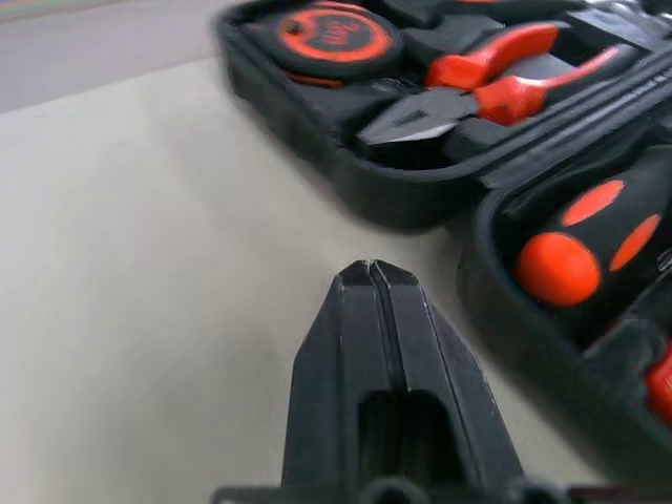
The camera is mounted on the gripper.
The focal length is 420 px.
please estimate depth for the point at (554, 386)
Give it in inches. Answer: The camera is 4 inches from the point at (554, 386).
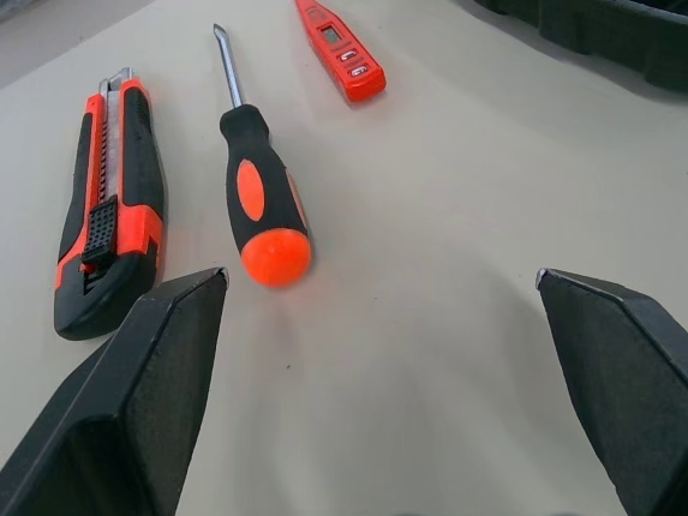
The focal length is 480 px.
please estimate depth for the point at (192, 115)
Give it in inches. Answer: The camera is 8 inches from the point at (192, 115).
